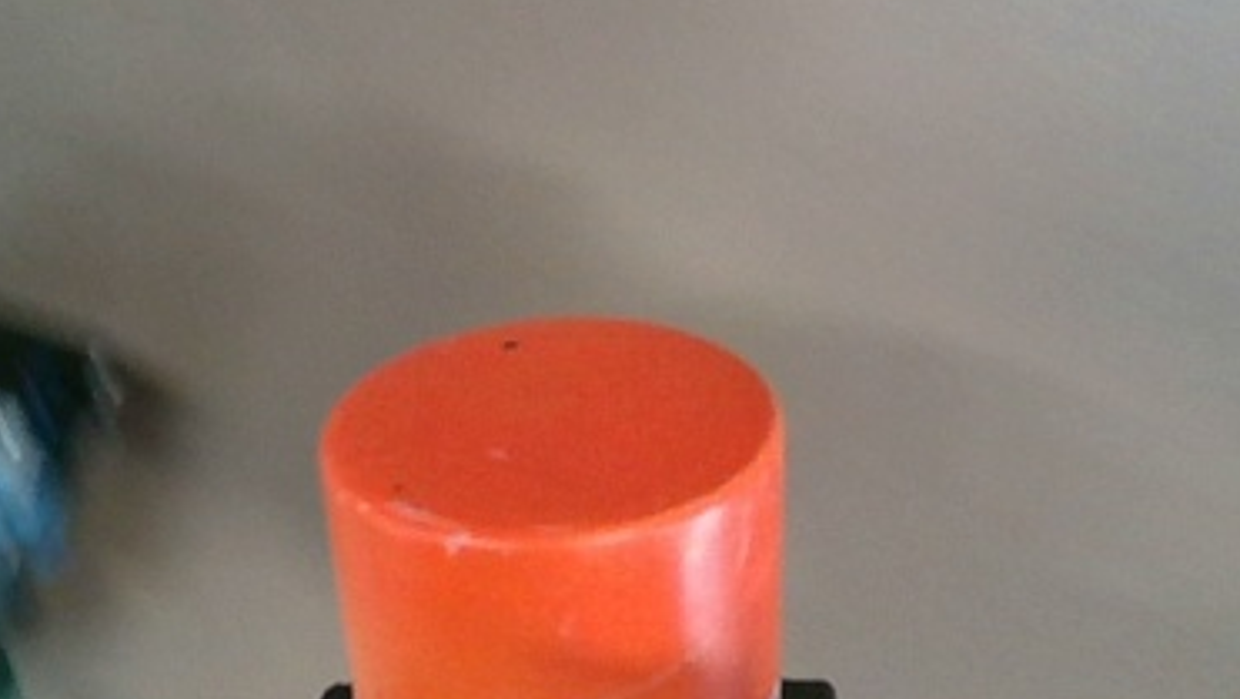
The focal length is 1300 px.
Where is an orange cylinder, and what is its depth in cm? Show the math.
Pixel: (553, 489)
Edge pixels: (355, 683), (777, 683)
Size in pixels = 777 - 355 = 422 px
Real size ~ 4.4 cm
Distance = focal length * real size / size in pixels = 1300 * 4.4 / 422 = 13.6 cm
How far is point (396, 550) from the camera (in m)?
0.123
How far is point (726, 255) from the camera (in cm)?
20.9
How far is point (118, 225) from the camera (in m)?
0.216
